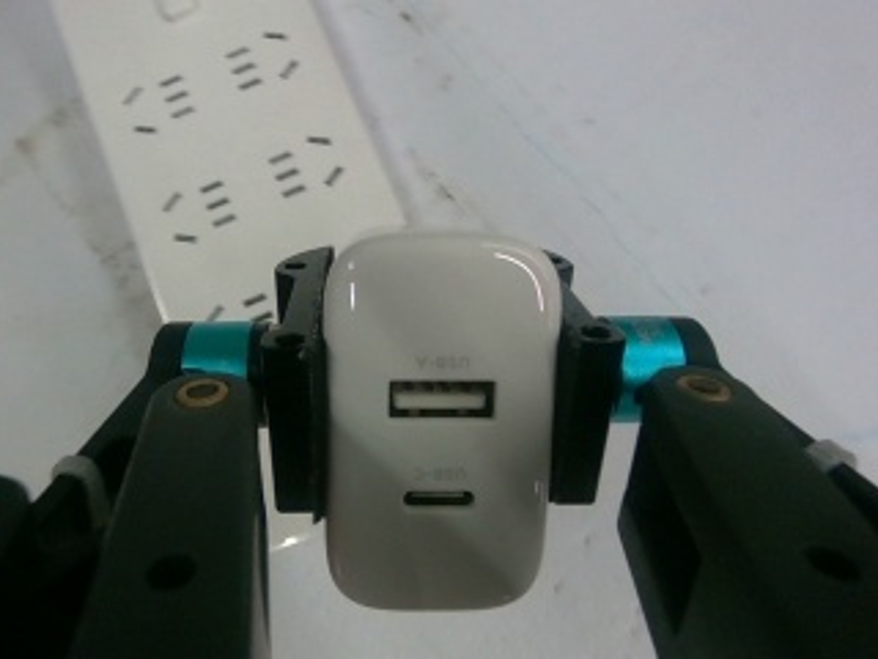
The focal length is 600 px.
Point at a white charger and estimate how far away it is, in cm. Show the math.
Location: (440, 306)
Opposite edges: (443, 234), (443, 608)
Size in pixels = 608 - 234 = 374 px
Real size ~ 6.0 cm
Depth = focal length * real size / size in pixels = 600 * 6.0 / 374 = 9.6 cm
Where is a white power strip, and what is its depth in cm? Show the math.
Location: (240, 149)
Opposite edges: (113, 176), (348, 93)
Size in pixels = sqrt((348 - 113)**2 + (176 - 93)**2) = 249 px
Real size ~ 8.5 cm
Depth = focal length * real size / size in pixels = 600 * 8.5 / 249 = 20.5 cm
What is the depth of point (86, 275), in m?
0.23
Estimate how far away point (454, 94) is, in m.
0.23
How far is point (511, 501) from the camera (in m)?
0.09
